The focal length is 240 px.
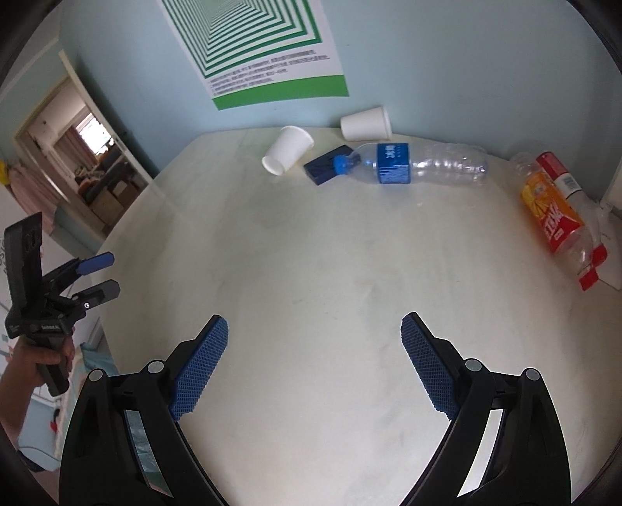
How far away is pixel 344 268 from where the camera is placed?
282mm

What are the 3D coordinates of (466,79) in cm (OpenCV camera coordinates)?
(24.4, -28.1, 24.7)

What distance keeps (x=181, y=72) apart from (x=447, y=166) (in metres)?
0.836

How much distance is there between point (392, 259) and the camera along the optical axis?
26.8 centimetres

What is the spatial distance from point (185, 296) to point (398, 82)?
0.513 meters

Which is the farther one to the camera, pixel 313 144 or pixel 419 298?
pixel 313 144

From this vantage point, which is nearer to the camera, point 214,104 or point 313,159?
point 313,159

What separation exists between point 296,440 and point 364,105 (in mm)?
546

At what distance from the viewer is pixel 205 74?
1.682 feet

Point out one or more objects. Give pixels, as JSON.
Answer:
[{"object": "clear blue-labelled plastic bottle", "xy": [411, 162]}, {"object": "clear orange-labelled plastic bottle", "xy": [554, 207]}]

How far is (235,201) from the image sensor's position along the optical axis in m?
0.429

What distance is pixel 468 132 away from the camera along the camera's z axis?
32.3cm

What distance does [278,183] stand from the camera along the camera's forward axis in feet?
1.365

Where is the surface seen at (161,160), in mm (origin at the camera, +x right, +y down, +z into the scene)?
(-1053, -653, 1317)

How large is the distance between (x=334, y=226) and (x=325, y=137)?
253 millimetres

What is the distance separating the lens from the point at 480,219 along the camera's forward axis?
0.257 m

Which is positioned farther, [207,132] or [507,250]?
[207,132]

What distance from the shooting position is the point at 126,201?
2895mm
